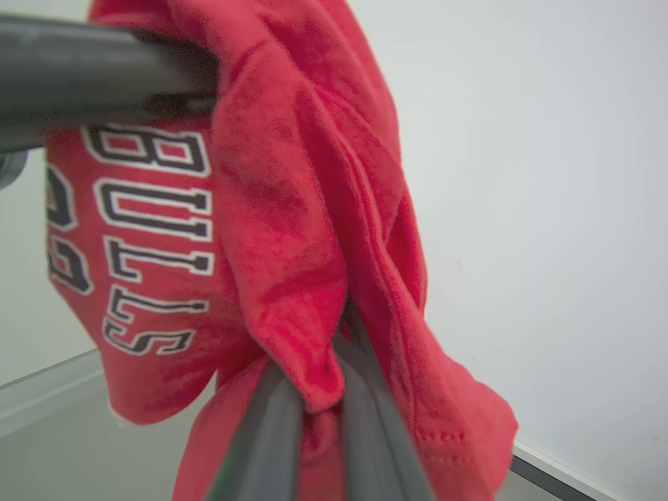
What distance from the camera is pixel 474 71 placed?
1.819 ft

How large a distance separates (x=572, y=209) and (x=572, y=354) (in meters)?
0.239

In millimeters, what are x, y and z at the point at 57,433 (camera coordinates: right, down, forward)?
(-485, 320, 541)

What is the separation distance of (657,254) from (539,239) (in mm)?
148

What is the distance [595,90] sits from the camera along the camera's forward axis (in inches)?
18.16

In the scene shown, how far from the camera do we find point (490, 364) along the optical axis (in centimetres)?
63.5

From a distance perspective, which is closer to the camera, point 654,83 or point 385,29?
point 654,83

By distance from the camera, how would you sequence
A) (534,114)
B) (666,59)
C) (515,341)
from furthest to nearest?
1. (515,341)
2. (534,114)
3. (666,59)

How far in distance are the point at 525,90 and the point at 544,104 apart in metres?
0.036

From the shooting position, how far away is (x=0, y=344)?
526 mm

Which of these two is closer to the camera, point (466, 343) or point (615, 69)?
point (615, 69)

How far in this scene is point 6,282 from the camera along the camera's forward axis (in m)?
0.518

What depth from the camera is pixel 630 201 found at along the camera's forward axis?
18.03 inches

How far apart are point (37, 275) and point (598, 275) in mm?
904

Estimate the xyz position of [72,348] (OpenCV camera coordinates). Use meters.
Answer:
(-0.520, 0.193, 0.635)

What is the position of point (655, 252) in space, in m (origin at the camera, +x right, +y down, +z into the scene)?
(0.437, 0.002, 0.450)

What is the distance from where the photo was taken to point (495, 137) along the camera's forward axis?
55.3 centimetres

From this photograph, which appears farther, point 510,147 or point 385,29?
point 385,29

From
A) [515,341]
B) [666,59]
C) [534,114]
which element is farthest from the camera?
[515,341]

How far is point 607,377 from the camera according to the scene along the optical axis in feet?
1.685

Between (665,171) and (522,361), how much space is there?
356 mm

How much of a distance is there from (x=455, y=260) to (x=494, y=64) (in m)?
0.322

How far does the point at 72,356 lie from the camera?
640 mm
